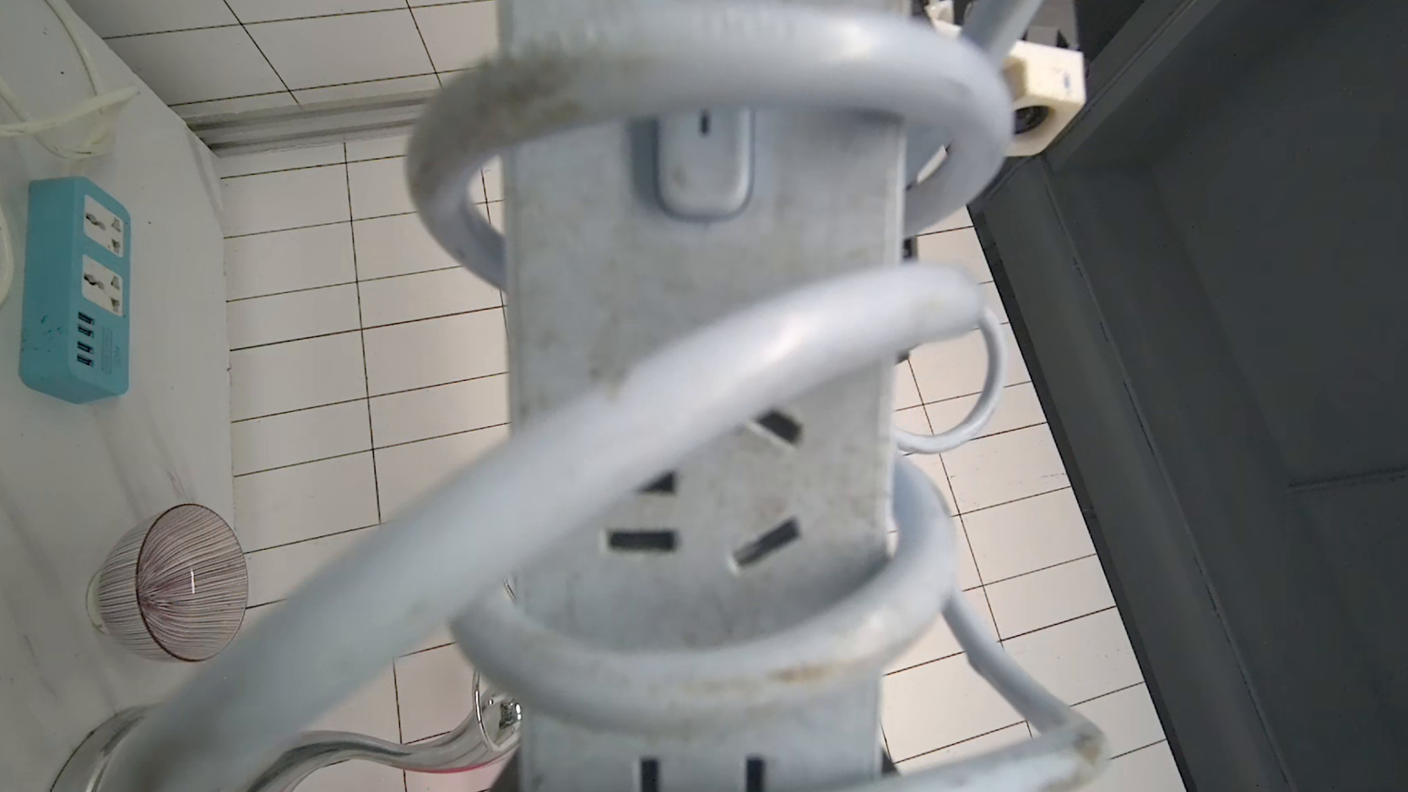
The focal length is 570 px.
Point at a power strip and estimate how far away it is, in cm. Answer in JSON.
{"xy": [74, 297], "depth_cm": 40.8}
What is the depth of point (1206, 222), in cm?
211.9
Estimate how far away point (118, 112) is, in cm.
51.4
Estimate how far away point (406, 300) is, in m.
0.668
